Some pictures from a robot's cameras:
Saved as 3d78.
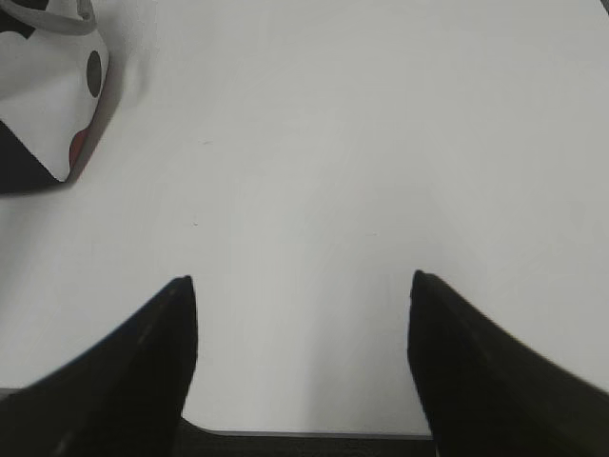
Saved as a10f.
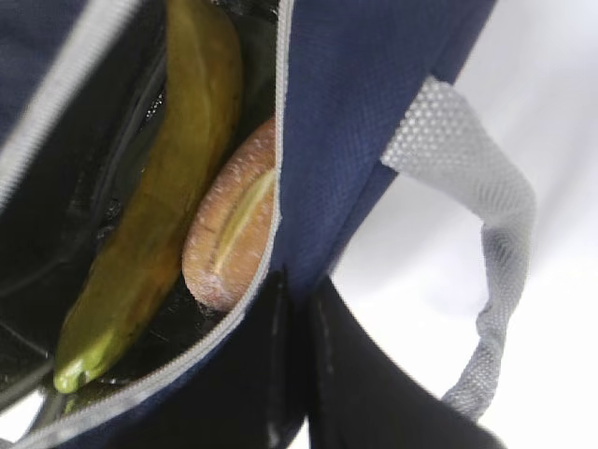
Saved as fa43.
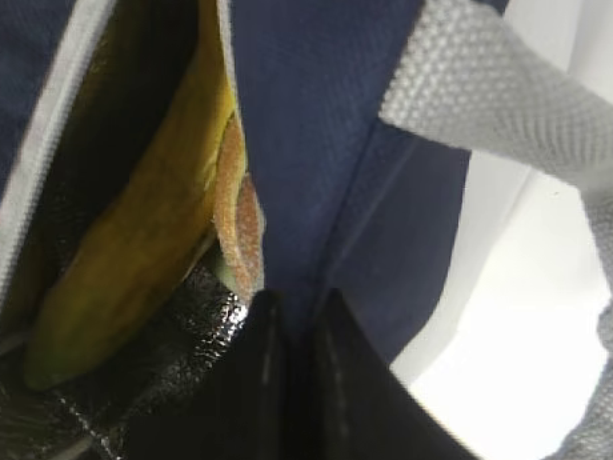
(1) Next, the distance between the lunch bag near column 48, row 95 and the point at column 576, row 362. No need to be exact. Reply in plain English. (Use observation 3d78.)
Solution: Roughly 47 centimeters in a straight line.
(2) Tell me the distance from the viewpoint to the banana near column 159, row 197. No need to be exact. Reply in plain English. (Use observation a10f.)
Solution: It's 20 centimeters away.
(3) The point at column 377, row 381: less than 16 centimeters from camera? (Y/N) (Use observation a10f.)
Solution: Y
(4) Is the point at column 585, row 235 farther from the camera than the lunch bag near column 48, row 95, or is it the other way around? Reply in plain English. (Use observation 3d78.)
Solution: The lunch bag near column 48, row 95 is further.
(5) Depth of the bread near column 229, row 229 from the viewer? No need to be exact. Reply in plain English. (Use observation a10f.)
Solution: About 18 centimeters from the camera.
